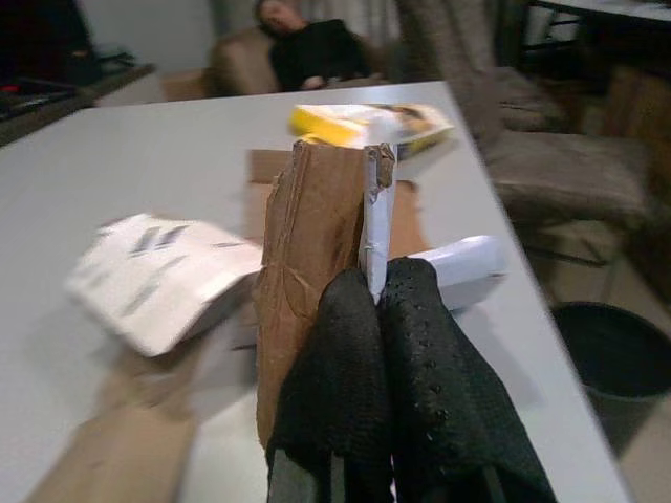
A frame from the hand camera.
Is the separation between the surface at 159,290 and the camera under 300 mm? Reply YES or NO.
YES

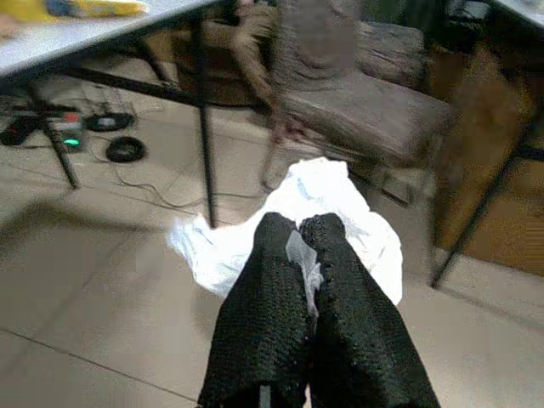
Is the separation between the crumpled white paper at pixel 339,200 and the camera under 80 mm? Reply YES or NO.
NO

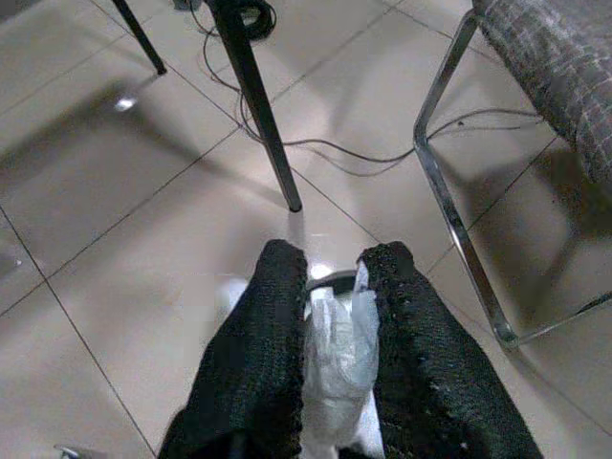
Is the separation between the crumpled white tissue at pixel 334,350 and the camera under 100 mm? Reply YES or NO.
YES

